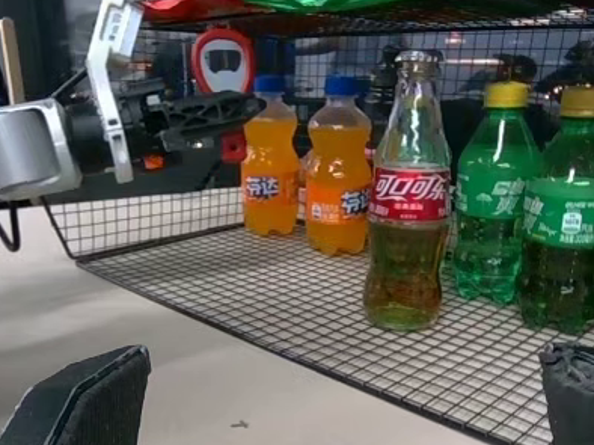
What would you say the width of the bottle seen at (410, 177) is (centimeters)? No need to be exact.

5 cm

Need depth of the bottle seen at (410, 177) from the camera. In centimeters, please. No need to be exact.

37 cm

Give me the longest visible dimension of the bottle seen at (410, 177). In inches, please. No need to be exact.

7 in

